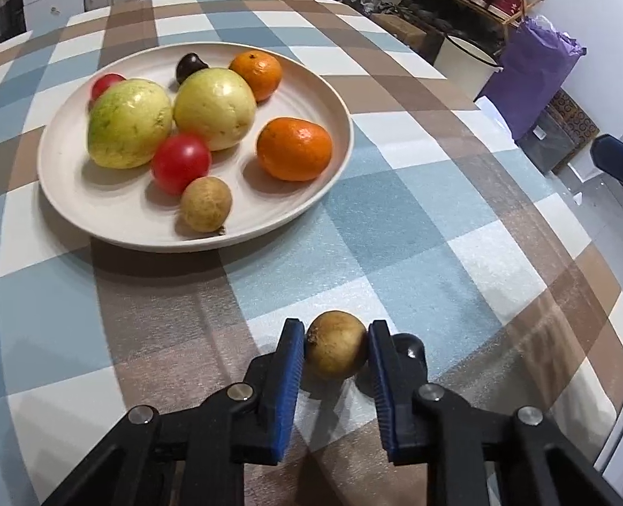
**Compute the depth of pixel (364,93) in camera coordinates.
(A) 2.8 inches (B) 10.6 inches (C) 5.4 inches**
B

**Now find how far pixel (392,210) is from pixel (413,75).
(A) 15.3 inches (B) 26.5 inches (C) 8.8 inches**
C

**From where this photo was taken, how far away is pixel (392,210)?
(A) 7.8 inches (B) 3.7 inches**
A

